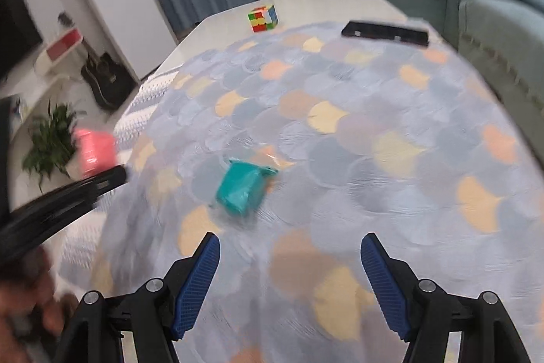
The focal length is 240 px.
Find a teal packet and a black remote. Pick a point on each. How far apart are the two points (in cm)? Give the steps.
Teal packet: pixel (241, 191), depth ≈ 20.5 cm
Black remote: pixel (386, 32), depth ≈ 35.4 cm
Offset in the image plane ≈ 35.3 cm
Depth offset = 35.4 − 20.5 = 14.9 cm
Distance = √(offset in the image plane² + depth offset²) = √(35.3² + 14.9²) = 38.3 cm
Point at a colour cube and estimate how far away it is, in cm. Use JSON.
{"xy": [263, 18], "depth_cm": 48.4}
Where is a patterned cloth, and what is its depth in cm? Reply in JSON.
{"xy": [370, 167], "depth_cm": 21.3}
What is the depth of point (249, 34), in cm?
50.1
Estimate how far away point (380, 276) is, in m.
0.090
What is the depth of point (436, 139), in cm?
21.3
